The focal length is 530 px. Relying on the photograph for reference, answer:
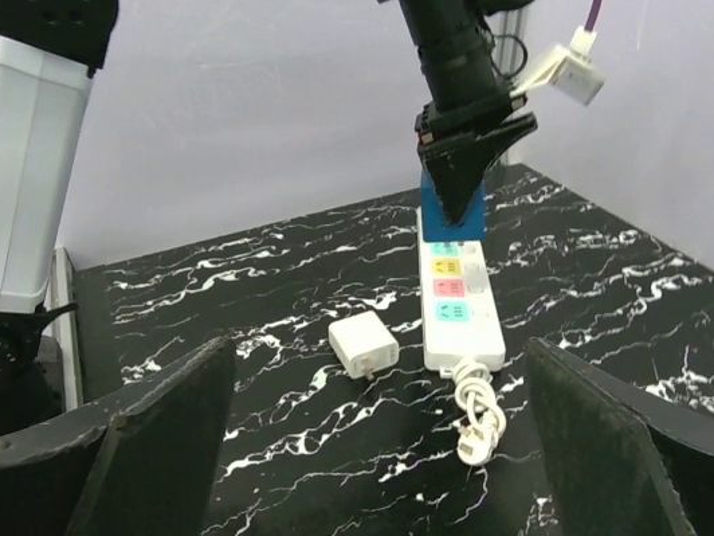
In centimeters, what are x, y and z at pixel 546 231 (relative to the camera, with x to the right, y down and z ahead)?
(27.4, -5.2, 74.7)

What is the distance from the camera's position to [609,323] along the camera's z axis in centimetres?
57.9

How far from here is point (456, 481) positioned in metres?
0.424

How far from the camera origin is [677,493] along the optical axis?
0.070 meters

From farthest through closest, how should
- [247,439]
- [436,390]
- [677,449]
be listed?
[436,390], [247,439], [677,449]

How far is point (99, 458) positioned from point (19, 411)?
0.452m

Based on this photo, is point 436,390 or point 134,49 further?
point 134,49

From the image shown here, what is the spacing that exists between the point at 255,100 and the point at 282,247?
0.692ft

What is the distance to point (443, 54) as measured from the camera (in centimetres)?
42.6

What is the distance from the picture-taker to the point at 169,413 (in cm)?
10.7

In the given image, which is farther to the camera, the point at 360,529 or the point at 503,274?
the point at 503,274

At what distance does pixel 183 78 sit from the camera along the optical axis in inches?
27.30

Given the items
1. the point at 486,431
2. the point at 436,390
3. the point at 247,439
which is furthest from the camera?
the point at 436,390

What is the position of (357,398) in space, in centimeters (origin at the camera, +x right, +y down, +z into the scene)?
(0.1, 12.5, 50.3)

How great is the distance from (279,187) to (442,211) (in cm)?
40.0

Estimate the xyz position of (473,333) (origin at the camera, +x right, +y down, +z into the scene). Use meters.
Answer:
(0.118, 0.067, 0.528)

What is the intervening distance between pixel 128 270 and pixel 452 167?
45.4cm

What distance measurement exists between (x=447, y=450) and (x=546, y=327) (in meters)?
0.208

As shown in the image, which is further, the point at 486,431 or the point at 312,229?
the point at 312,229

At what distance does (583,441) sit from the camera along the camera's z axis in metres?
0.104

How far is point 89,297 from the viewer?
649 mm

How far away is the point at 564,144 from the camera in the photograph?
83.8cm

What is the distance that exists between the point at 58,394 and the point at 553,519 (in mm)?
453
